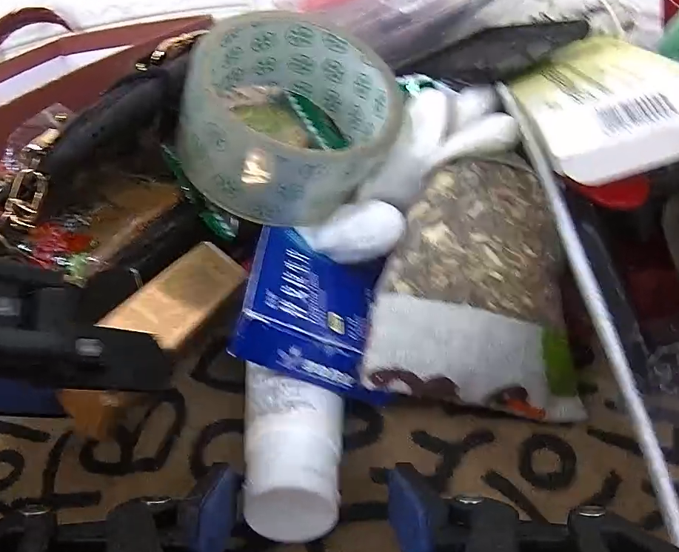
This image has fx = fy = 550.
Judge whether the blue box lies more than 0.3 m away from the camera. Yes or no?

No

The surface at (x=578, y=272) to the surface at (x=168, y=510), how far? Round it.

0.12 m

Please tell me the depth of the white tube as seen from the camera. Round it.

0.14 m

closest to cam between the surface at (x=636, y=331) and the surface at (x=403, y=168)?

The surface at (x=636, y=331)

